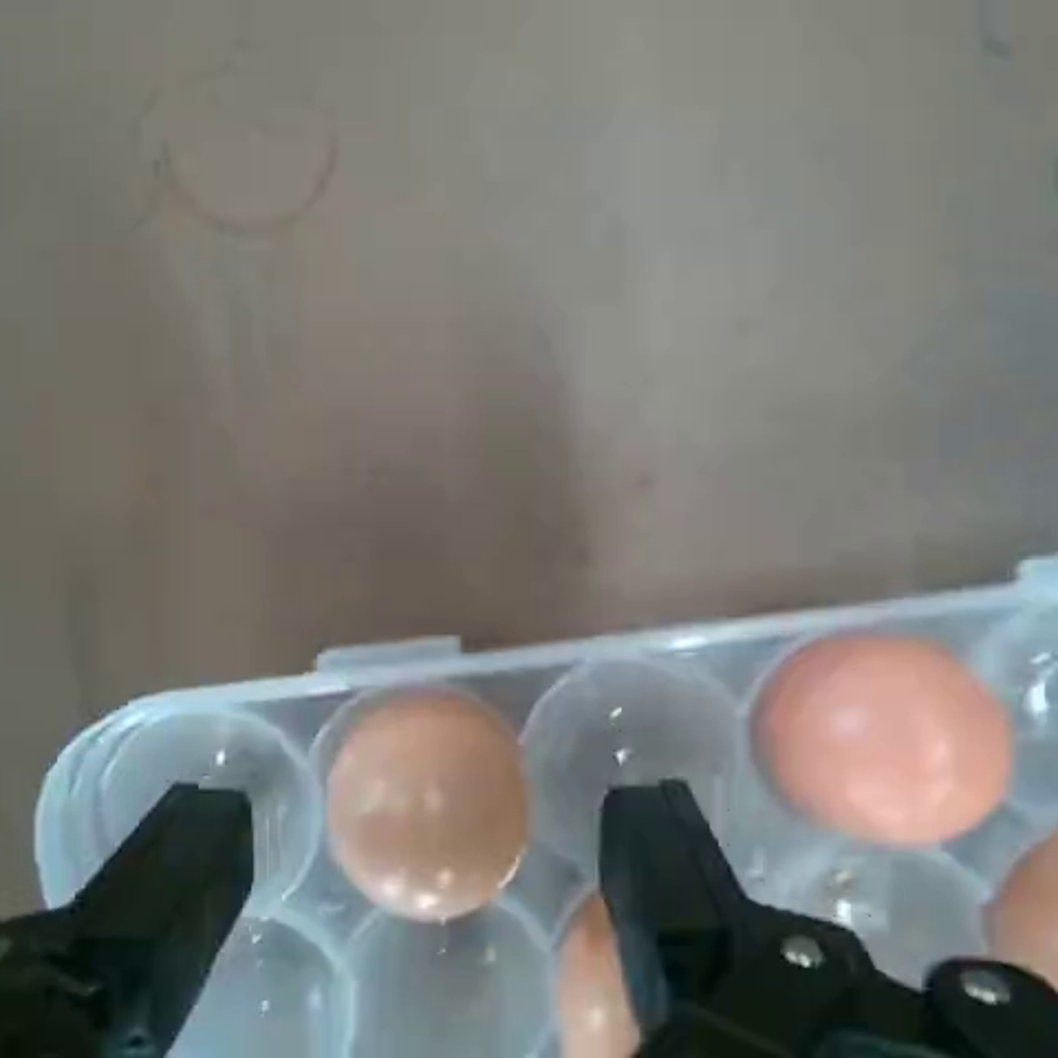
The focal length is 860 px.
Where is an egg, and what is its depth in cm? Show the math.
Location: (880, 737)
Endpoints: (872, 840), (894, 638)
Size in pixels = √((894 − 872)² + (840 − 638)²) = 203 px
Actual size ≈ 3.9 cm
Depth = focal length × actual size ÷ size in pixels = 860 × 3.9 ÷ 203 = 16.5 cm
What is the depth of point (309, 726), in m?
0.187
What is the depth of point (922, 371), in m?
0.197
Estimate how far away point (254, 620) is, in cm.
21.3
